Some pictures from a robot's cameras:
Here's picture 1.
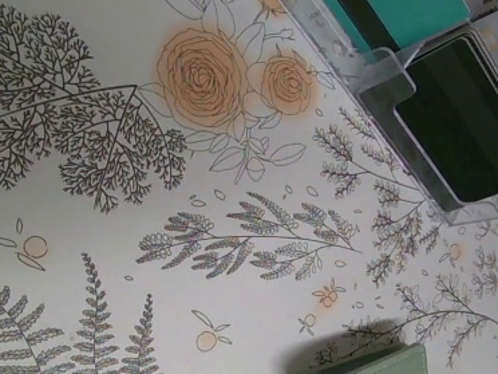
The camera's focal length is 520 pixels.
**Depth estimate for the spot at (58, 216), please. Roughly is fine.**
177 millimetres

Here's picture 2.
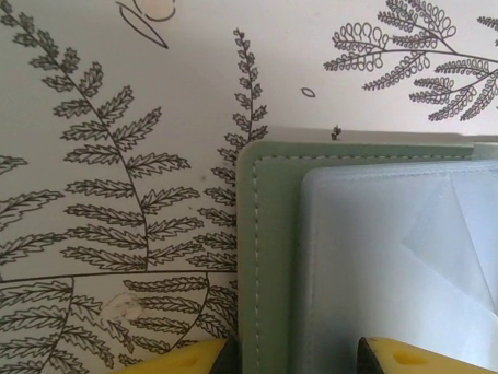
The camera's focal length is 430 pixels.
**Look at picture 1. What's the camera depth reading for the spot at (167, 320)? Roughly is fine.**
195 millimetres

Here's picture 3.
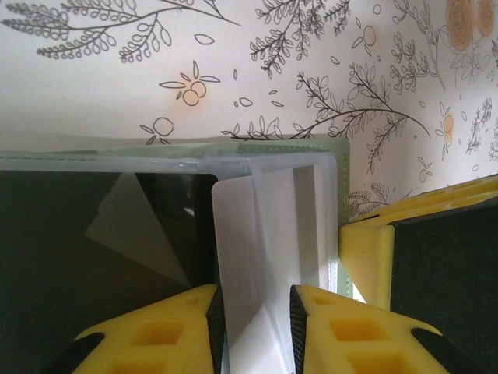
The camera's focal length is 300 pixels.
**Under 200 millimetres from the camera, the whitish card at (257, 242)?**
yes

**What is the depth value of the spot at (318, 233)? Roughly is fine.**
119 millimetres

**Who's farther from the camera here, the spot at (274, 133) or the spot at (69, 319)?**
the spot at (274, 133)

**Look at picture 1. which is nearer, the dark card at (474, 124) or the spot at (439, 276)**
the dark card at (474, 124)

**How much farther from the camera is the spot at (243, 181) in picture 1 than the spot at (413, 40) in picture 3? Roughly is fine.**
56 millimetres

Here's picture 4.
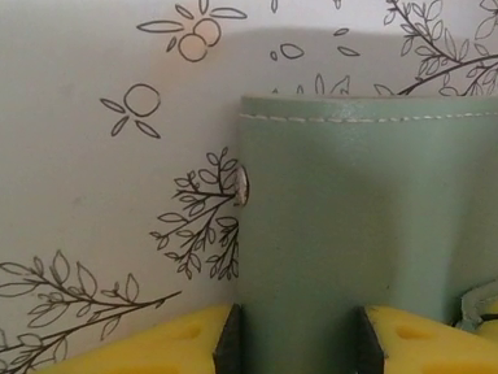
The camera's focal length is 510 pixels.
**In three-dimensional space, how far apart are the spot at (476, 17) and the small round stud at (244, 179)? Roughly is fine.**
76 millimetres

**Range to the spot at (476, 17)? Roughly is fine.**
119 millimetres

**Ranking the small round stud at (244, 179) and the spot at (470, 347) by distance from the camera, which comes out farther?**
the small round stud at (244, 179)

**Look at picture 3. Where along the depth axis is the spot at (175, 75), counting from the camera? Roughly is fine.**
90 millimetres

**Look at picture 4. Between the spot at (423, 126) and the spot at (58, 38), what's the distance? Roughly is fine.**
63 millimetres

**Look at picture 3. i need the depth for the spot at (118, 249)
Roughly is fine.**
81 millimetres

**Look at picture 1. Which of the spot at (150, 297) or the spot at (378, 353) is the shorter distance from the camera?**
the spot at (150, 297)

